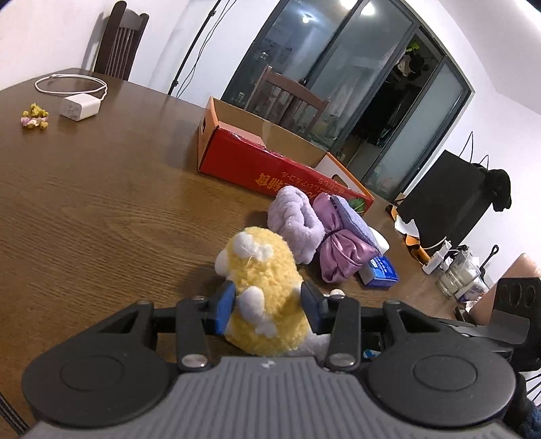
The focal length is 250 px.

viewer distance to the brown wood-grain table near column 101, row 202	7.7 inches
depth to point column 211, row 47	57.7 inches
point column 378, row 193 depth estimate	109.0 inches
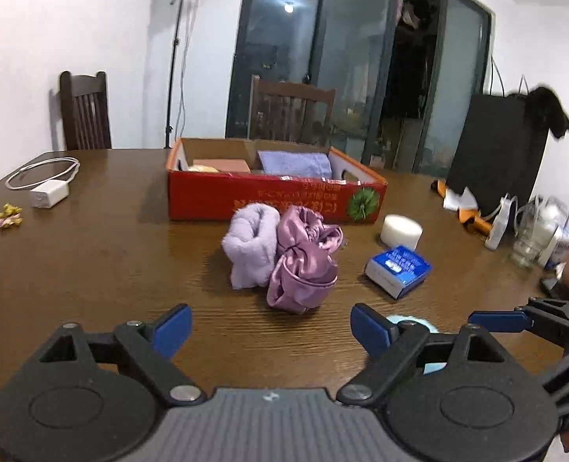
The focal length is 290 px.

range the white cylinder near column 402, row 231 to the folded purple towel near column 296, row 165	10.1 inches
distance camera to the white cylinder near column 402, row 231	15.2 inches
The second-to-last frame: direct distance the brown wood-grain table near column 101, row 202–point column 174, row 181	4.1 inches
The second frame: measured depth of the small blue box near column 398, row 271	11.7 inches
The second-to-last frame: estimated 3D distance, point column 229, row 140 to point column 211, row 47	67.2 inches
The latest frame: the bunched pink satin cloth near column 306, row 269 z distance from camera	9.9 inches
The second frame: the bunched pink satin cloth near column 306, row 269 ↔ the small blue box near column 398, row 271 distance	4.6 inches
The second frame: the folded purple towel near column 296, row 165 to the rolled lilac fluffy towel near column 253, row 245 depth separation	11.8 inches
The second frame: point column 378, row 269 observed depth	12.1 inches
